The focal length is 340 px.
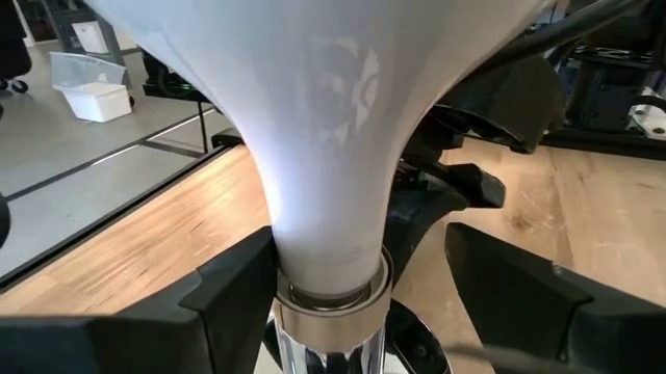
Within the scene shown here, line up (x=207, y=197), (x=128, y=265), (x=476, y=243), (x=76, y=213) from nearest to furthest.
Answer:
1. (x=476, y=243)
2. (x=128, y=265)
3. (x=207, y=197)
4. (x=76, y=213)

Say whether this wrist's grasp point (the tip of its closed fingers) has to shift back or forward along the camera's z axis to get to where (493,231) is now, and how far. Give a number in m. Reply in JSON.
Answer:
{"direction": "forward", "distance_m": 0.124}

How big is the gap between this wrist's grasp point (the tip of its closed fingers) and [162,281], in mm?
152

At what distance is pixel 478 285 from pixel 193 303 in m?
0.068

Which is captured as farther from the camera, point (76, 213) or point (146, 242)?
point (76, 213)

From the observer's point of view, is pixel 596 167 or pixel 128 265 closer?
pixel 128 265

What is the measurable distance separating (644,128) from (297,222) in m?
0.395

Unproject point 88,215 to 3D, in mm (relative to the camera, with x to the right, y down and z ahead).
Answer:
(-1012, 116, 1386)

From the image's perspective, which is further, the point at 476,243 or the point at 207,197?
the point at 207,197

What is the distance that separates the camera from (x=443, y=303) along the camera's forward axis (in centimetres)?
19.0

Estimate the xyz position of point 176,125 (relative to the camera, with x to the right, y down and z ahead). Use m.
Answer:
(-1.058, -0.419, 2.266)

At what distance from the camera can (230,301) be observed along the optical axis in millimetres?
69

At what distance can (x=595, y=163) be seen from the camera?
0.315m

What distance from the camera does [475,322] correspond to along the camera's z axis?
0.090m

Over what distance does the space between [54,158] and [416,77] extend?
7.531 feet

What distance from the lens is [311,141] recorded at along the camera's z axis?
0.070 meters

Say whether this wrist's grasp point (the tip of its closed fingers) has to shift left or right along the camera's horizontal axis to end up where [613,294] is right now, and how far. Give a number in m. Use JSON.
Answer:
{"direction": "right", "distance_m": 0.040}

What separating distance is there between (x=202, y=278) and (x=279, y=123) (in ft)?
0.118

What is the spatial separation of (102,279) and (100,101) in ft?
7.894

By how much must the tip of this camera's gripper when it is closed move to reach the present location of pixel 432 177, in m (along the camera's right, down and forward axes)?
(0.041, -0.024, 0.069)

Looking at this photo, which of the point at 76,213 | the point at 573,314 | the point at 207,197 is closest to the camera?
the point at 573,314

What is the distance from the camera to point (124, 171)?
1715 millimetres

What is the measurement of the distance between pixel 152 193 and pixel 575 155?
39.6 centimetres

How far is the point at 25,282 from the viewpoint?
20.0 centimetres

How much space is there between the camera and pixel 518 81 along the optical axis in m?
0.133

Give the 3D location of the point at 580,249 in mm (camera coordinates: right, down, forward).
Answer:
(161, 41, 220)

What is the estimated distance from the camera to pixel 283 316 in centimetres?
10.3
